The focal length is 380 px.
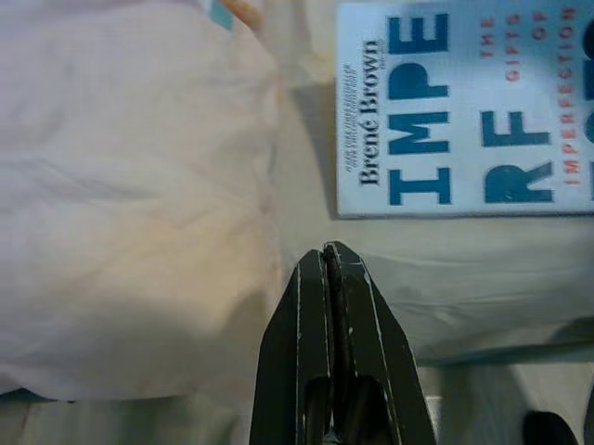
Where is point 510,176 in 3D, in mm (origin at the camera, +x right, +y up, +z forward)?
(132, 29, 239)

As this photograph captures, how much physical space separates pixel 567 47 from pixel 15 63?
0.994 ft

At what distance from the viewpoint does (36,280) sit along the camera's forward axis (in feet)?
0.509

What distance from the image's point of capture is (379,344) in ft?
0.233

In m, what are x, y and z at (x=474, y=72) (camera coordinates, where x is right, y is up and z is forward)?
(0.112, 0.097, 0.244)

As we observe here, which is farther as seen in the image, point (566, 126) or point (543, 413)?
point (543, 413)

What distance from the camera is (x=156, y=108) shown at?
0.187 m

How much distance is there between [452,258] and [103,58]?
0.230 meters

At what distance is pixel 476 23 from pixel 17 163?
268mm

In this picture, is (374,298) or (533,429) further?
(533,429)

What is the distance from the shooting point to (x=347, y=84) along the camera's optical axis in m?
0.257

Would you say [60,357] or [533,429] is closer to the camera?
[60,357]

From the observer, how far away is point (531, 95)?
0.237 meters

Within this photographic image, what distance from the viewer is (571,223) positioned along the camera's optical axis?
0.236m

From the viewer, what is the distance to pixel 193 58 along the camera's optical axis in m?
0.212

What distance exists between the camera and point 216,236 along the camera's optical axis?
0.174m

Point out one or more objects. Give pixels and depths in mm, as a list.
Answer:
- book [465,111]: 244 mm

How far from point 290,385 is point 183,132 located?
15.2 centimetres
